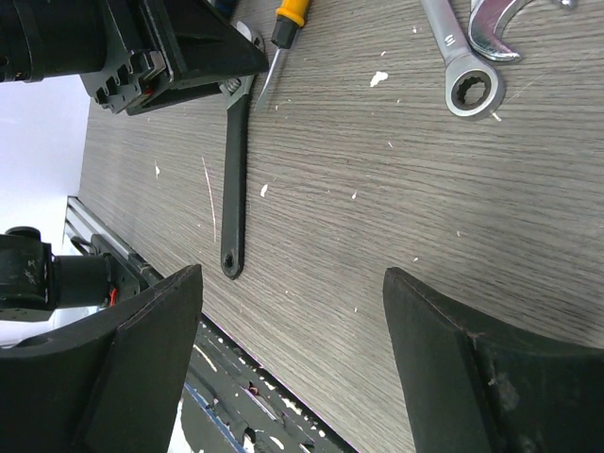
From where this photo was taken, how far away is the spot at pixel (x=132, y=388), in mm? 88
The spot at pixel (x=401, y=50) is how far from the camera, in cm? 18.5
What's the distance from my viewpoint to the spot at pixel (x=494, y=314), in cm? 14.8
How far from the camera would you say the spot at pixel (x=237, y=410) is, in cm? 27.1
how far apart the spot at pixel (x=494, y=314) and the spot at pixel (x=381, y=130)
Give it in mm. 102
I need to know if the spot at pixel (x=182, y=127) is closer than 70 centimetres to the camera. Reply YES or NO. YES
